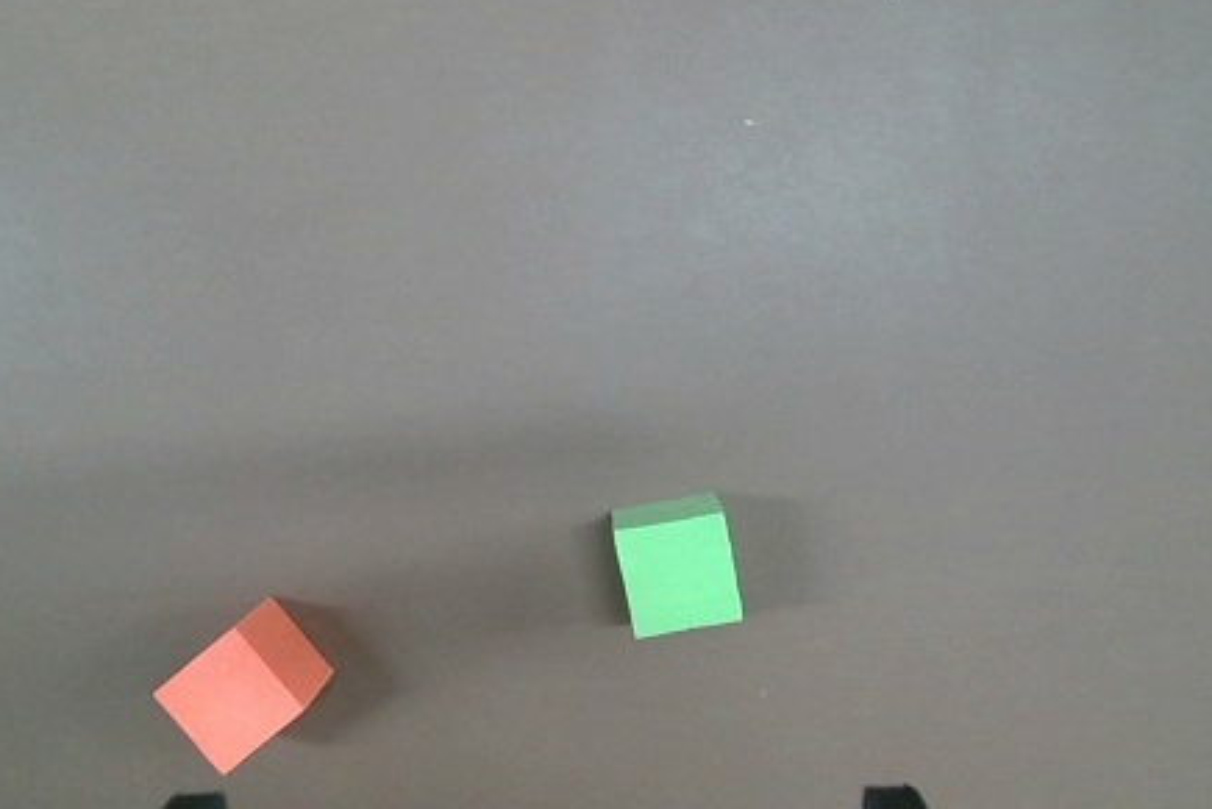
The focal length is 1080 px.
Prompt: How wide do my fingers need to spread to hold the orange block?
[A] 14 in
[B] 3 in
[C] 7 in
Response: [B]

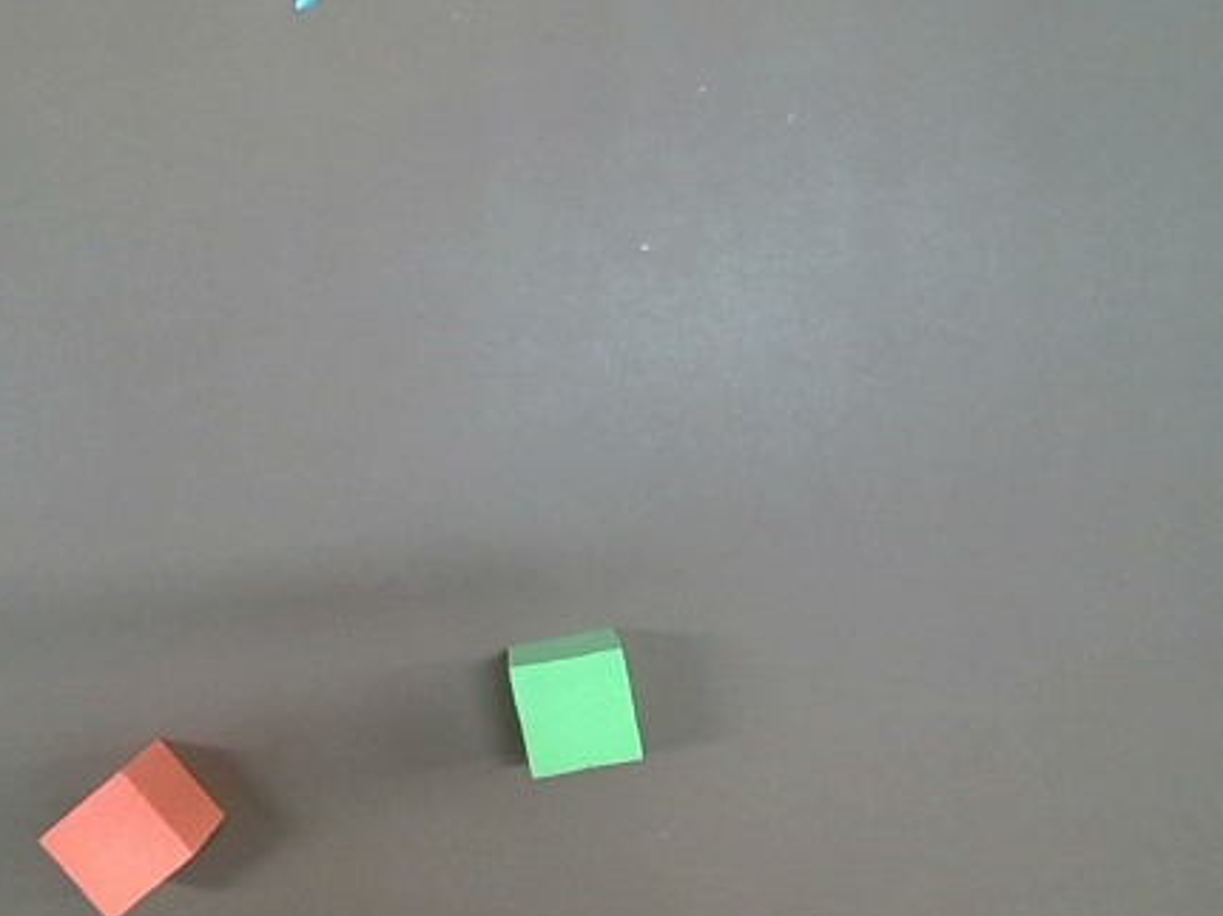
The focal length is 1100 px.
Prompt: How wide do my fingers need to spread to hold the stray orange cube at (132, 829)?
[A] 3 in
[B] 6 in
[C] 11 in
Response: [A]

